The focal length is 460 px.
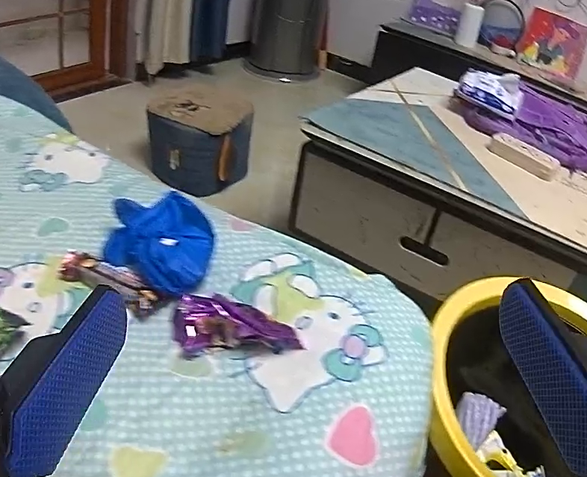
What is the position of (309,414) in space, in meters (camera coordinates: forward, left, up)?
(0.235, -0.008, -0.095)

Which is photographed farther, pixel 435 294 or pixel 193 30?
pixel 193 30

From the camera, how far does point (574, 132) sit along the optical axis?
38.28 inches

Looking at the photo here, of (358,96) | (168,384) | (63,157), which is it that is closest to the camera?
(168,384)

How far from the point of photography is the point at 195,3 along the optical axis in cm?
188.8

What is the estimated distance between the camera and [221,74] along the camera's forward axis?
7.390 feet

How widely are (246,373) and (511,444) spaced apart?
15.90 inches

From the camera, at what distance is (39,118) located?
45.4cm

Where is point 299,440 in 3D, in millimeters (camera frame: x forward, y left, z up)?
(220, -3, -104)

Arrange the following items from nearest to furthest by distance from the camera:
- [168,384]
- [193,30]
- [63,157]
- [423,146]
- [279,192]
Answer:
1. [168,384]
2. [63,157]
3. [423,146]
4. [279,192]
5. [193,30]

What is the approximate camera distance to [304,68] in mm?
2351

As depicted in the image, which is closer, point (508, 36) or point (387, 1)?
point (508, 36)

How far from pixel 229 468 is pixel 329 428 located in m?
0.06

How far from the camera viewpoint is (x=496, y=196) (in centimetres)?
76.6

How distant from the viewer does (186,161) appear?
1.31m

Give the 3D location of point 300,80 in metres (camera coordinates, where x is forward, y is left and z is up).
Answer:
(2.337, -0.036, 0.835)

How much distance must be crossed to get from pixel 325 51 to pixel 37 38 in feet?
5.27

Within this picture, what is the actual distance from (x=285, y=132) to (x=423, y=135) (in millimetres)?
965

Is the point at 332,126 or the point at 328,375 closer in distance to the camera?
the point at 328,375

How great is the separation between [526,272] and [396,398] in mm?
623

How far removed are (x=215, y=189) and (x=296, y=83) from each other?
1137mm

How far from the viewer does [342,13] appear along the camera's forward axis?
2343 millimetres

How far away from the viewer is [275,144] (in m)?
1.72
